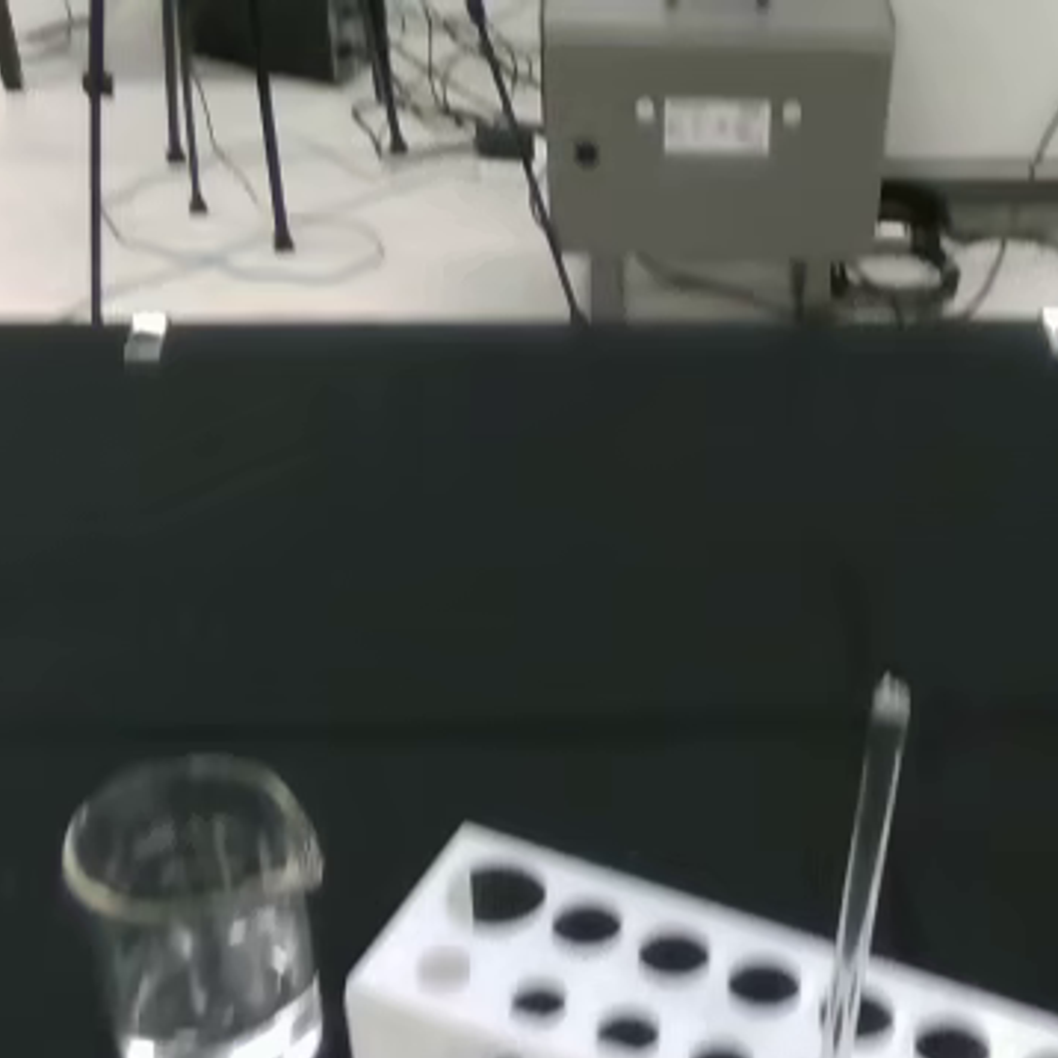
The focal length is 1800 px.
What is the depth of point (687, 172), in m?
2.423
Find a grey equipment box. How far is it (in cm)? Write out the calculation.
Location: (716, 125)
Opposite edges: (548, 130), (882, 130)
Apparent span = 882 - 548 = 334 px
Actual span ≈ 44.1 cm
Distance = focal length * actual span / apparent span = 1800 * 44.1 / 334 = 237.7 cm
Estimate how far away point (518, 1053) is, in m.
0.505
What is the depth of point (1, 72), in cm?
306.5
